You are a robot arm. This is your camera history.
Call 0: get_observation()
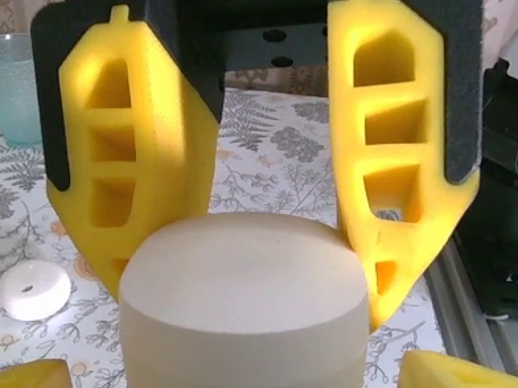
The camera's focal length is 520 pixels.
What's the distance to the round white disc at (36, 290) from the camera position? approx. 13.2 in
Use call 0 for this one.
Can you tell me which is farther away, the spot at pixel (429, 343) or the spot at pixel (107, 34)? the spot at pixel (429, 343)
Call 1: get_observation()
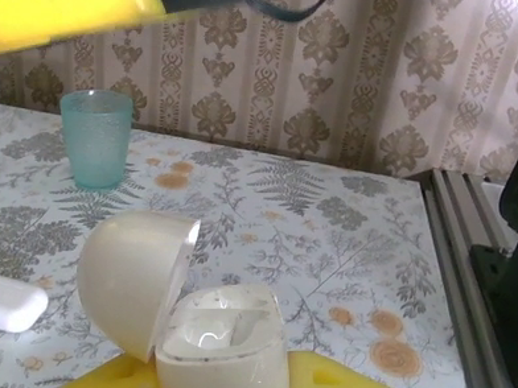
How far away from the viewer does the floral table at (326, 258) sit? approx. 20.5 in
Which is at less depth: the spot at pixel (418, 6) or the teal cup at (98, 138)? the teal cup at (98, 138)
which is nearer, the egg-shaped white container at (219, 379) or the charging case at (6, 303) the egg-shaped white container
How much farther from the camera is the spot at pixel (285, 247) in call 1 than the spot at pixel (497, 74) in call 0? 5.6 in
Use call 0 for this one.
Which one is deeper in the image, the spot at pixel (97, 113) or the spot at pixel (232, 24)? the spot at pixel (232, 24)
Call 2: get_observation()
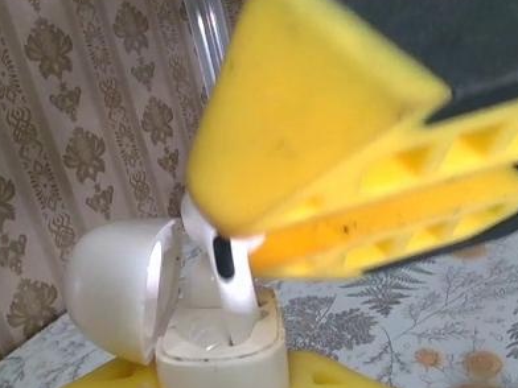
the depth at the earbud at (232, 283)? approx. 3.0 in
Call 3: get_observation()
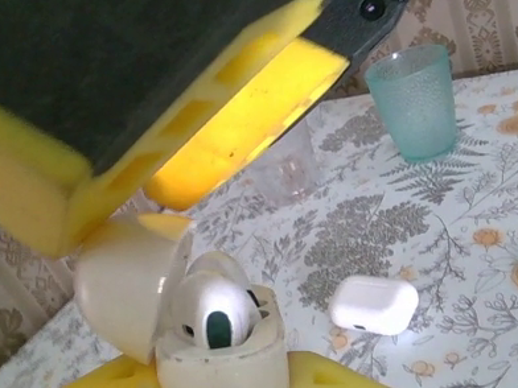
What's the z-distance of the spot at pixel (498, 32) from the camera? approx. 26.0 in
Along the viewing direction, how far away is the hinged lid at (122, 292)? approx. 2.9 in
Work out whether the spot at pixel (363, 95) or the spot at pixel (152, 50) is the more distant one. the spot at pixel (363, 95)
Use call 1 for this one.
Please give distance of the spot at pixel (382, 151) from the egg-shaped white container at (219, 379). approx. 28.3 in
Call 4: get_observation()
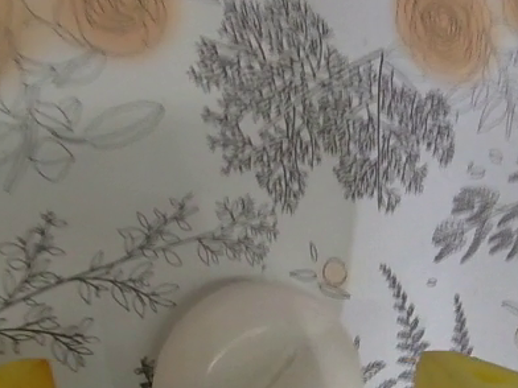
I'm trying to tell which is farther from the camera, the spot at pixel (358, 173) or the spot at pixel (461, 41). the spot at pixel (461, 41)
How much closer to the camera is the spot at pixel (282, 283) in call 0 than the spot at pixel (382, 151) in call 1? 26.7 in
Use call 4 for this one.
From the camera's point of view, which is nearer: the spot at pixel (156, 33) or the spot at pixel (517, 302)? the spot at pixel (156, 33)
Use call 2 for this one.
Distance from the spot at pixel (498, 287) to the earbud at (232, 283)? approx. 18.4 in
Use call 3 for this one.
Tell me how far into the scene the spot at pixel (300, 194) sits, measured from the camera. approx. 21.9 in
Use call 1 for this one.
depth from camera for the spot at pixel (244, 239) approx. 20.8 in
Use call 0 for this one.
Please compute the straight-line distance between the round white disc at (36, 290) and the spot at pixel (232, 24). approx. 10.7 in
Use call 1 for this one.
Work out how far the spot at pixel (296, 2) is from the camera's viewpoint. approx. 26.9 in
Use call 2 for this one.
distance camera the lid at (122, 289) approx. 2.9 in
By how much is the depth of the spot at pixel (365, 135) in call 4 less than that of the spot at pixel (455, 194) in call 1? 21.1 in
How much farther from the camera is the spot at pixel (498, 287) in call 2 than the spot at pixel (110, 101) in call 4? 14.2 in
